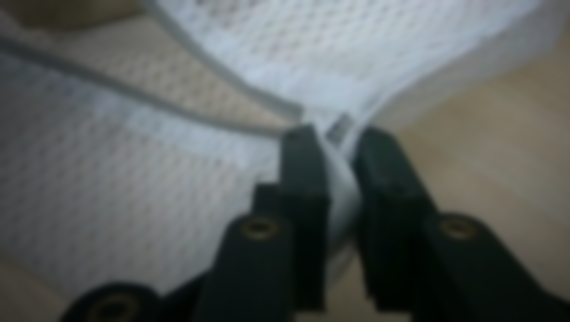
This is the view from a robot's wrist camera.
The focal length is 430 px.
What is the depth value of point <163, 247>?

About 15.4 cm

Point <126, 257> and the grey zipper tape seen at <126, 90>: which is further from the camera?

The grey zipper tape seen at <126, 90>

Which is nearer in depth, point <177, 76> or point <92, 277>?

Point <92, 277>

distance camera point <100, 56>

About 18.4 cm

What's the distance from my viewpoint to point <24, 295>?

About 15.6 cm

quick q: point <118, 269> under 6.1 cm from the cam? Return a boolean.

False

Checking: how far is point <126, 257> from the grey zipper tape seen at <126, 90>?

About 6.7 cm

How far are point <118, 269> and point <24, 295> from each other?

About 3.7 cm

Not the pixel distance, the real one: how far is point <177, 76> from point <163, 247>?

About 6.8 cm

